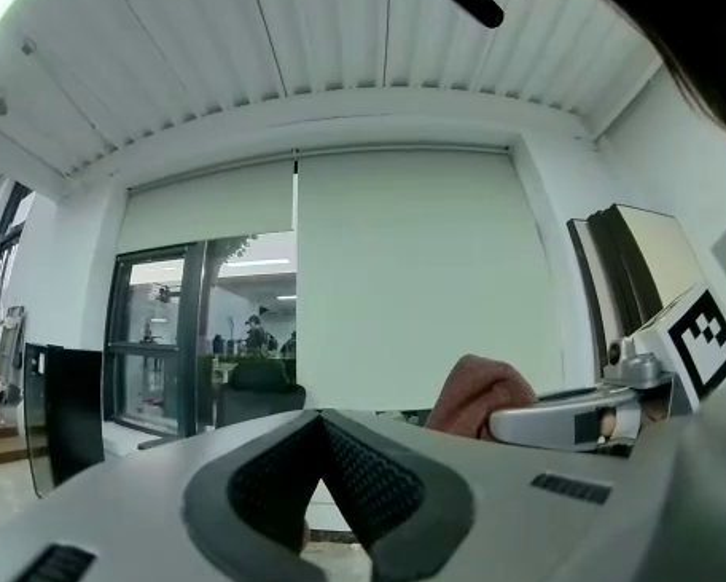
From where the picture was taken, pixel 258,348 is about 5 feet away.
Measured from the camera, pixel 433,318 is 5 feet away.
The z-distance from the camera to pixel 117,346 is 4 feet.
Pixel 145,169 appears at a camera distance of 5 feet.
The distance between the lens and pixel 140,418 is 5 feet.
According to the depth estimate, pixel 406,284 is 5 feet from the camera.
